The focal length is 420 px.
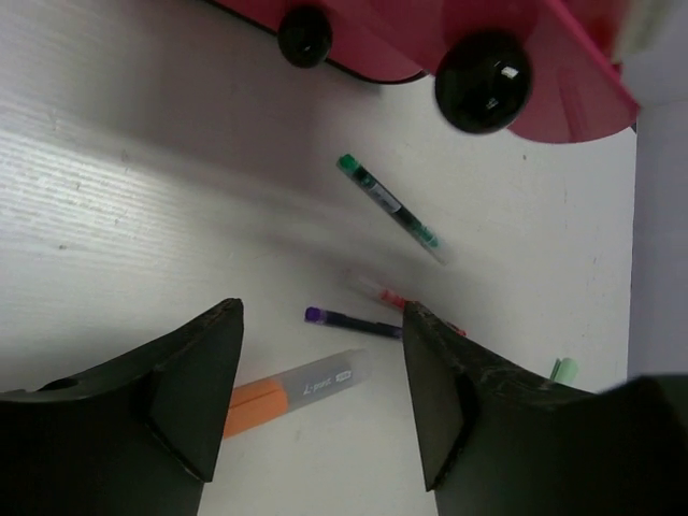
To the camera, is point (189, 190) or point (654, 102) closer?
point (189, 190)

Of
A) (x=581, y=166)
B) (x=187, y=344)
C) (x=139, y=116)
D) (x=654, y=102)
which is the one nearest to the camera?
(x=187, y=344)

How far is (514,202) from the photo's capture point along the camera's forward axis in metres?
0.45

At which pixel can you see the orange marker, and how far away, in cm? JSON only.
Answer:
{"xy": [291, 388], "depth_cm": 25.1}

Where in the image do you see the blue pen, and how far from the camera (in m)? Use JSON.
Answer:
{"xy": [349, 320], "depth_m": 0.289}

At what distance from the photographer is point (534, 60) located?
5.53 inches

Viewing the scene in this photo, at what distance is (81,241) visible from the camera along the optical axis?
0.632 feet

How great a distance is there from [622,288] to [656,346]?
0.388 feet

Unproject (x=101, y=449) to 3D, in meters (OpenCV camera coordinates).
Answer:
(-0.035, 0.028, 0.063)

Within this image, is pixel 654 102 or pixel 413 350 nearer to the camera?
pixel 413 350

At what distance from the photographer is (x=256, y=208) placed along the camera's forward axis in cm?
25.0

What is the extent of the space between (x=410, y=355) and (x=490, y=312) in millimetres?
309

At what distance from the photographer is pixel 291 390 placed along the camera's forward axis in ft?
0.82

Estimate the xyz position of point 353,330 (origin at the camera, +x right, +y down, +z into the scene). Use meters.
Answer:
(0.012, 0.048, 0.298)

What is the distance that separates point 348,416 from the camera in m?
0.29

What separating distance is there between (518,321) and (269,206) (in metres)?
0.32

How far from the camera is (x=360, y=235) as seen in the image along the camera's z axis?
0.30 m

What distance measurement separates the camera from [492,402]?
0.06 metres

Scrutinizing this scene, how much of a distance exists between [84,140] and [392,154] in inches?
8.25
